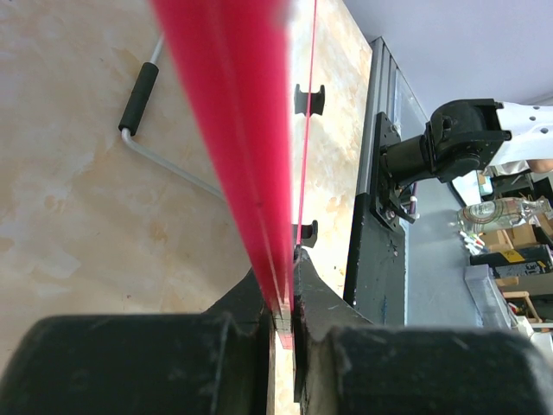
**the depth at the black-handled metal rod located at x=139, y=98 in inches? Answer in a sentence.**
The distance between the camera and the black-handled metal rod located at x=139, y=98 comes out to 8.2 inches.

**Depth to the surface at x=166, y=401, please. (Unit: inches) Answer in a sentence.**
Seen from the camera, the surface at x=166, y=401 lies at a depth of 1.2 inches.

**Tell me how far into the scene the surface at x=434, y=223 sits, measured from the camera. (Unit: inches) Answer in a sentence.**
Measured from the camera, the surface at x=434, y=223 is 24.3 inches away.

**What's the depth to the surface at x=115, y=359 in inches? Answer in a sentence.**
The surface at x=115, y=359 sits 1.2 inches from the camera.

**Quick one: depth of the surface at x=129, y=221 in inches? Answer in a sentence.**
As far as I can tell, the surface at x=129, y=221 is 7.5 inches from the camera.

